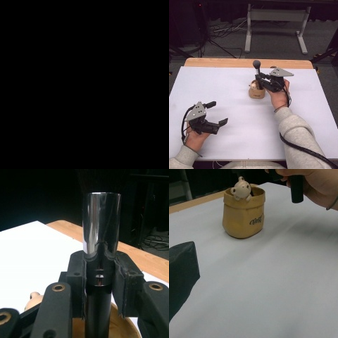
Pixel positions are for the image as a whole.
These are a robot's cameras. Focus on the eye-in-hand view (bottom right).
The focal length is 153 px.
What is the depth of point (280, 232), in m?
0.325
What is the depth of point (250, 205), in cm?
26.1
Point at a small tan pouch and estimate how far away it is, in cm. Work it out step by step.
Location: (243, 212)
Opposite edges: (223, 211), (263, 212)
Size in pixels = √((263 − 223)² + (212 − 211)²) = 40 px
Real size ≈ 7.5 cm
Distance = focal length × real size / size in pixels = 153 × 7.5 / 40 = 28.7 cm
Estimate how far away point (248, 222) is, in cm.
27.6
